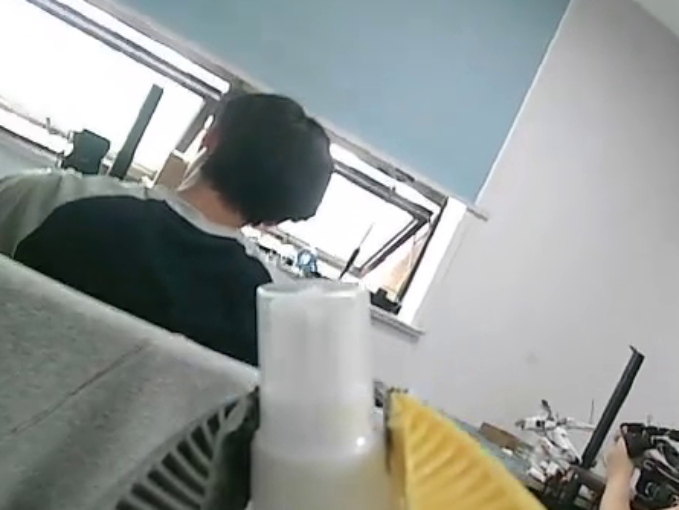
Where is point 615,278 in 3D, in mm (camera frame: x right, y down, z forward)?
(856, 73, 2143)

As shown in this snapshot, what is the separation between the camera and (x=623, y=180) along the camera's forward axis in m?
2.129

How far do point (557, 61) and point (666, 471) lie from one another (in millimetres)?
1148

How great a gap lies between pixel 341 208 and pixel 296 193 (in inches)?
44.19

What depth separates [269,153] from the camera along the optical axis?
79.2cm

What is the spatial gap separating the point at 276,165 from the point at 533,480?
49.71 inches

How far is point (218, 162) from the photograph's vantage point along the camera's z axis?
0.806 m

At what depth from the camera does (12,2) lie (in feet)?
5.223

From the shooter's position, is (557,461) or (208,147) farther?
(557,461)

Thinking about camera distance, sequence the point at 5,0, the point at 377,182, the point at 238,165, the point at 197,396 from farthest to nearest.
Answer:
the point at 377,182
the point at 5,0
the point at 238,165
the point at 197,396

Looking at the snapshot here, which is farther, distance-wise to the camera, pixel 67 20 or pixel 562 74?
pixel 562 74

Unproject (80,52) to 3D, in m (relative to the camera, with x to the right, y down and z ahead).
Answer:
(-0.620, -0.483, 1.653)

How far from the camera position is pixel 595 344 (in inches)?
83.64

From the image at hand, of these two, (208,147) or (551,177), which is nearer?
(208,147)

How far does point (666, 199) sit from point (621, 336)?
1.501ft

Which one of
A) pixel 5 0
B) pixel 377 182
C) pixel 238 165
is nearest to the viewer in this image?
pixel 238 165

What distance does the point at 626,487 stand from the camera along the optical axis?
151.2 cm

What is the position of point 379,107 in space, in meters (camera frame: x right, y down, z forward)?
(0.103, -0.384, 1.795)

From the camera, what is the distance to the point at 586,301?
211.0 centimetres

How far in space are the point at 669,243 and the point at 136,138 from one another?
1.689m

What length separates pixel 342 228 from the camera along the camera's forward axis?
193.7cm

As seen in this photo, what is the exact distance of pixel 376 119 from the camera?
1.798 metres

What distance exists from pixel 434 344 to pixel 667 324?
2.688ft
